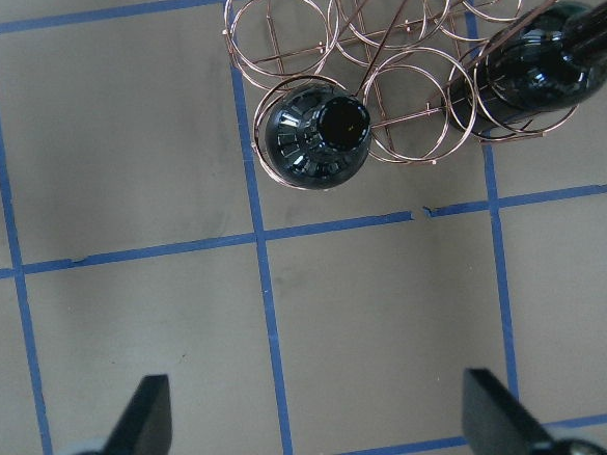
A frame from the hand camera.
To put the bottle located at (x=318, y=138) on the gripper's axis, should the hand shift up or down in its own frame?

Up.

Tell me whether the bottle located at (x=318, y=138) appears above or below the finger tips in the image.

Above.

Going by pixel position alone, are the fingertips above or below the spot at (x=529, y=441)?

Above.

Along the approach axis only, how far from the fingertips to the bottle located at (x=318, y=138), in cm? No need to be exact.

Approx. 8cm.

